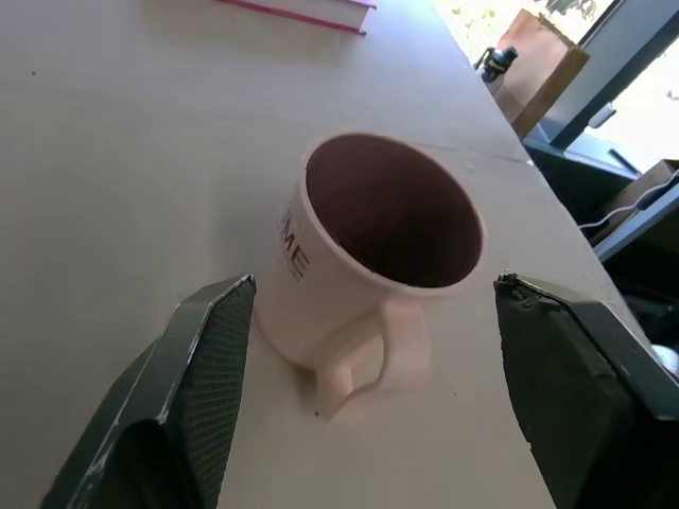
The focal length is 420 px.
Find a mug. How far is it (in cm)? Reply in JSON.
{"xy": [331, 292], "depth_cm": 15.8}
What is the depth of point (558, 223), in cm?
39.7
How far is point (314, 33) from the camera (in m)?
0.432
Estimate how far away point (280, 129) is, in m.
0.314
